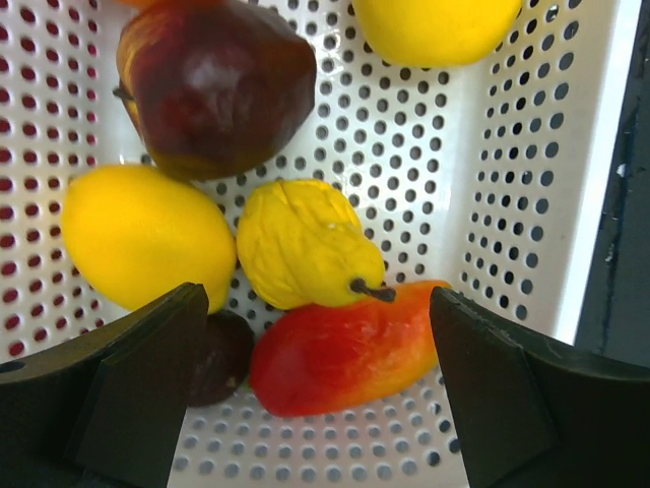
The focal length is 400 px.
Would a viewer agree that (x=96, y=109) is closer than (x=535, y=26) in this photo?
No

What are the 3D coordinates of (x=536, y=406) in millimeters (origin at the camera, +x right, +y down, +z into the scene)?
(41, 31, 77)

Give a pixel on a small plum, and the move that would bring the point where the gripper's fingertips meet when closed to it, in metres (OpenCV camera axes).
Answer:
[223, 356], offset (-0.046, 0.035, 0.044)

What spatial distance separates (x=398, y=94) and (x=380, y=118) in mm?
18

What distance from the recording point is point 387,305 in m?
0.193

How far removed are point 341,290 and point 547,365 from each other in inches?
3.17

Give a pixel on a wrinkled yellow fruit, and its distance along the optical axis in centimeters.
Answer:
[305,244], 16.2 centimeters

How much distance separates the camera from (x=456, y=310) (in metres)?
0.122

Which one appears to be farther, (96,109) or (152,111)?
(96,109)

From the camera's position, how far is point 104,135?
209 millimetres

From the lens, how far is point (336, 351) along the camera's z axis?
18.5 centimetres

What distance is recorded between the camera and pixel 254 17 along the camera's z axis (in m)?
0.160

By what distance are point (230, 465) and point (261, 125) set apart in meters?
0.152

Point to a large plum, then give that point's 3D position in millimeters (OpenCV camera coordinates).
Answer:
(213, 86), at (-42, -60, 149)

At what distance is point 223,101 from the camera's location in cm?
15.2

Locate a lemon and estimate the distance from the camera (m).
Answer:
(147,239), 0.165 m

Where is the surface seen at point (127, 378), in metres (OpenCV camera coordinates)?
(-0.045, 0.030, 0.089)

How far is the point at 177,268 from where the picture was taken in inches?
6.70

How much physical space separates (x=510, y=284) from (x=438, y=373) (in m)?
0.069

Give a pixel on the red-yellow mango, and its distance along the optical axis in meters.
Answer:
(345, 351), 0.185 meters

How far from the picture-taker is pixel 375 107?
0.713ft

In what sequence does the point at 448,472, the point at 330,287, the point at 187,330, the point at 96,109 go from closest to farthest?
the point at 187,330 → the point at 330,287 → the point at 448,472 → the point at 96,109
